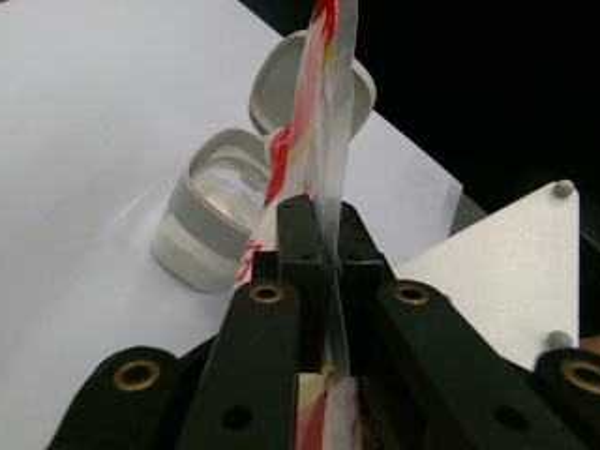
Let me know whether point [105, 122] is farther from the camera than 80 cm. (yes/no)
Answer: no
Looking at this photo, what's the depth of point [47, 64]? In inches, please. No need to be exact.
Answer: approximately 13 in
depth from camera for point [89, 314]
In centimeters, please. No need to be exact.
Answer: approximately 27 cm
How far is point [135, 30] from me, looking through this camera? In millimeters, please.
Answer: approximately 412 mm
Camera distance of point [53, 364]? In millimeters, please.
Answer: approximately 241 mm
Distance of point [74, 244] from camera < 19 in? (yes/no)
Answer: yes
